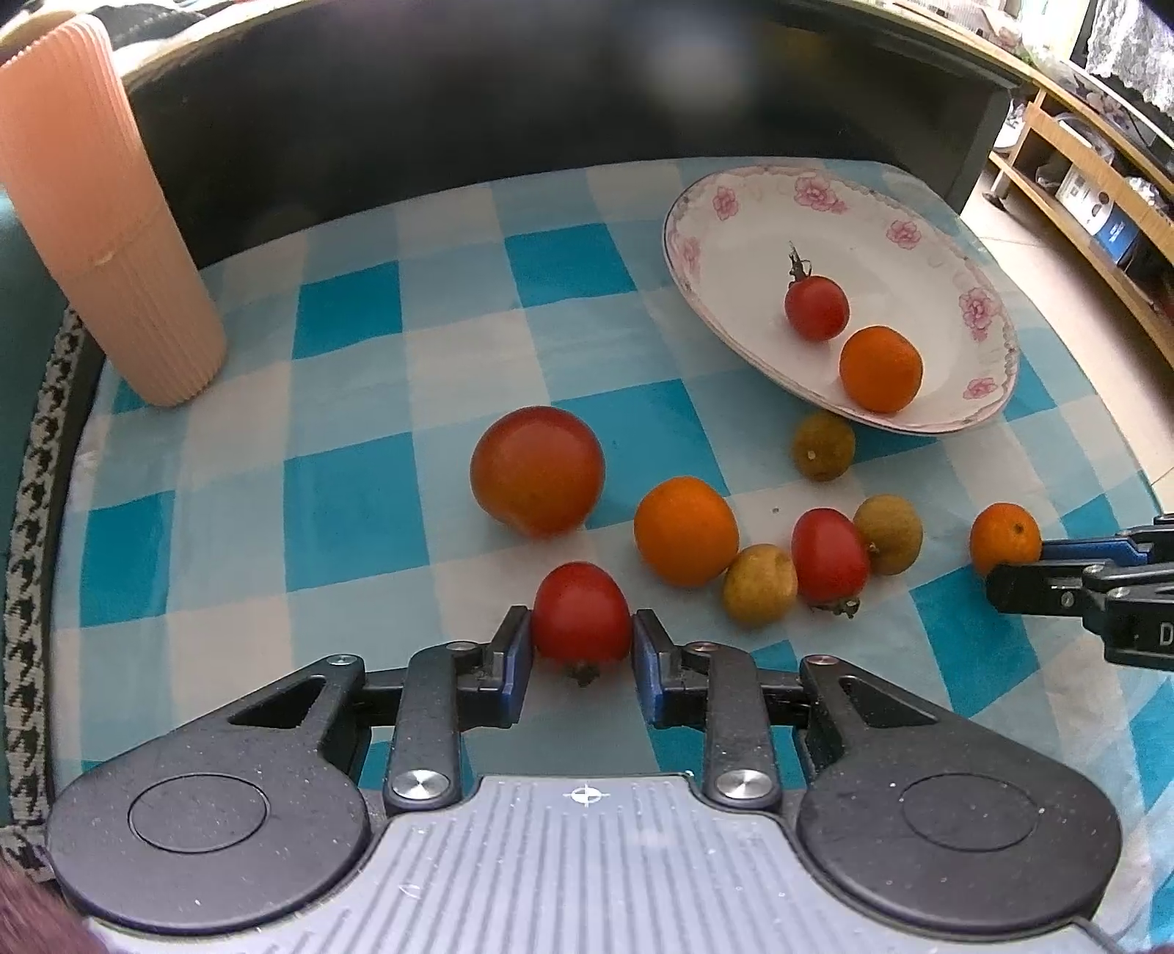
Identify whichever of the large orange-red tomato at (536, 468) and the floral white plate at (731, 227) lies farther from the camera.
the floral white plate
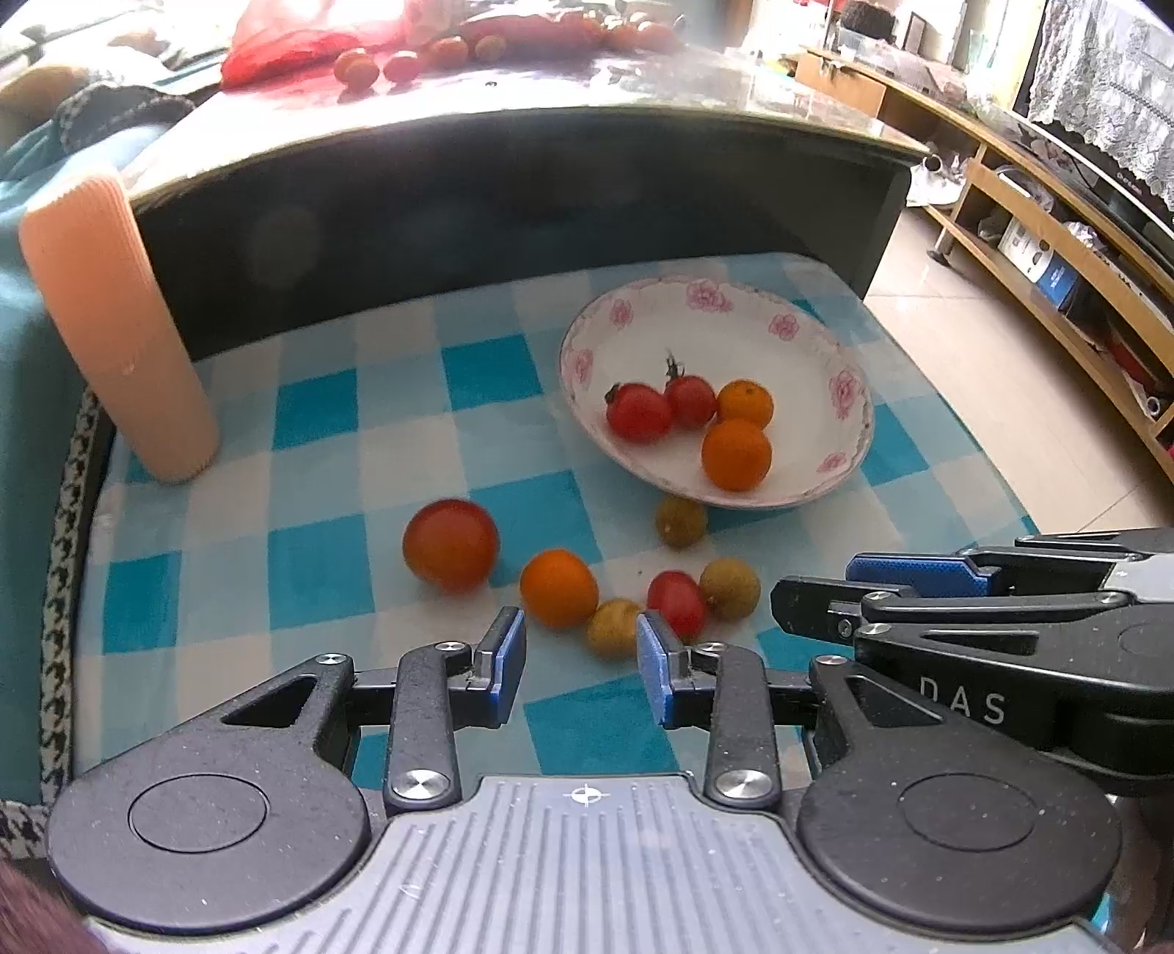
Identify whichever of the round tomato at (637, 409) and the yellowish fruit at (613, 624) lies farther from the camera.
the round tomato
